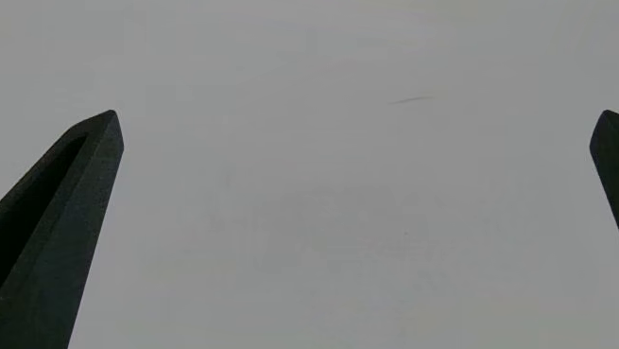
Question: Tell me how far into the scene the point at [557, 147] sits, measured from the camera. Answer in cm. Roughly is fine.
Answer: Estimated at 29cm.

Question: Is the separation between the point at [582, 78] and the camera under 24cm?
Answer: No

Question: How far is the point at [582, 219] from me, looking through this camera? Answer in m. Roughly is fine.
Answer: It's roughly 0.26m from the lens.

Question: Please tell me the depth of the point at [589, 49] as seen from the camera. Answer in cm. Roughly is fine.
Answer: I'd say 35cm.

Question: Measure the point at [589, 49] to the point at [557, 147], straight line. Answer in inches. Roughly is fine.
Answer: Best guess: 4in.

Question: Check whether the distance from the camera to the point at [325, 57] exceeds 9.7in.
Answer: Yes

